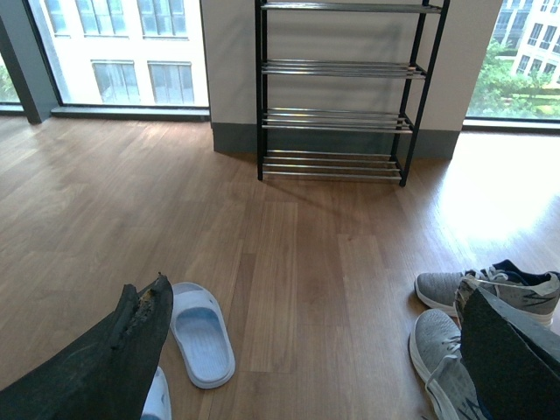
Check: the spot at pixel (33, 290) nearer than 72 in to camera? Format: JSON Answer: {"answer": true}
When you look at this photo, can you tell me which of the two, the spot at pixel (300, 341) or the spot at pixel (318, 210), is positioned farther away from the camera that took it? Format: JSON Answer: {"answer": "spot at pixel (318, 210)"}
Need depth of the spot at pixel (98, 115) from the camera. [inches] Format: JSON Answer: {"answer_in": 65}
whether the spot at pixel (556, 185) is farther from the viewer than the spot at pixel (466, 245)
Format: JSON Answer: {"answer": true}
what is distance of the spot at pixel (34, 23) to the camera
[inches] Format: JSON Answer: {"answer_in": 56}
I'd like to know the distance between the spot at pixel (466, 245) and the spot at pixel (318, 210). [inches] Format: JSON Answer: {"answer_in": 16}
